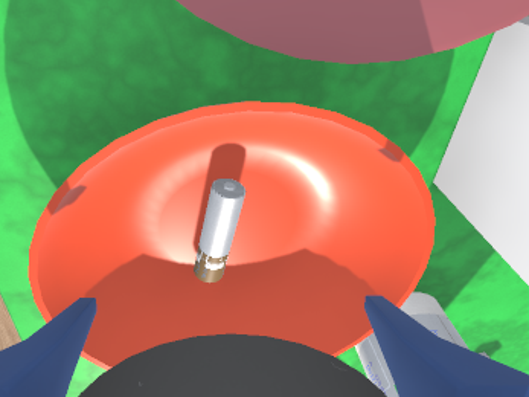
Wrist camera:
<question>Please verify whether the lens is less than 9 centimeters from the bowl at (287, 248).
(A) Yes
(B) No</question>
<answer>(B)</answer>
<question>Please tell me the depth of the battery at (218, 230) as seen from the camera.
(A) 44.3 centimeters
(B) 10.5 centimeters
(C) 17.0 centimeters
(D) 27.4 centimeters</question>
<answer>(C)</answer>
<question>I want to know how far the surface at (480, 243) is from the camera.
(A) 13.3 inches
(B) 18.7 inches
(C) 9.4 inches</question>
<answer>(C)</answer>
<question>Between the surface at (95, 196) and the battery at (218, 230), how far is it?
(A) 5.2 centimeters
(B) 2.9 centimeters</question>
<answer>(A)</answer>
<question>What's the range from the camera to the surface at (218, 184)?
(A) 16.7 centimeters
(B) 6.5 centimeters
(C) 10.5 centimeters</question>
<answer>(A)</answer>
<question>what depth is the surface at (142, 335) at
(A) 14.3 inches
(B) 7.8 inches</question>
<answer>(B)</answer>
